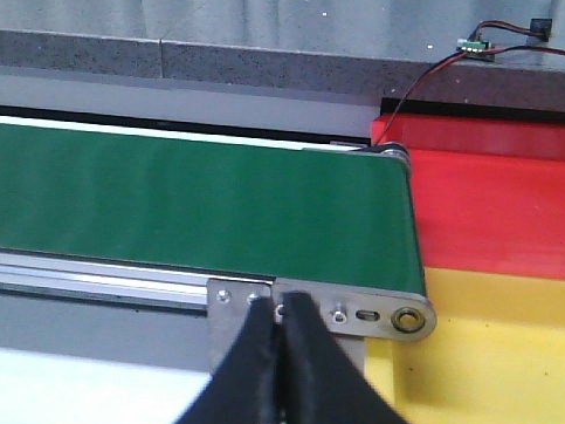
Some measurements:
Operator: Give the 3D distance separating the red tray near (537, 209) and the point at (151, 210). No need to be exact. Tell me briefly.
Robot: ~0.33 m
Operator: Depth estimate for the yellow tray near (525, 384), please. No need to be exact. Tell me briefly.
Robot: Approximately 0.33 m.
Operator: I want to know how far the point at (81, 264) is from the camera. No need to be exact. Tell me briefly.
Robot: Depth: 0.30 m.
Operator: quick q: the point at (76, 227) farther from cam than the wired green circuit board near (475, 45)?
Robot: no
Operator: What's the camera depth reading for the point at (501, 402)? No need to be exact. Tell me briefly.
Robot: Looks like 0.32 m.
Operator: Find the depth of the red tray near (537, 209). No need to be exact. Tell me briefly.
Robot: Somewhere near 0.49 m.
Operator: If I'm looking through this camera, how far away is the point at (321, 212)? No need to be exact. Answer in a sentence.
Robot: It's 0.35 m away.
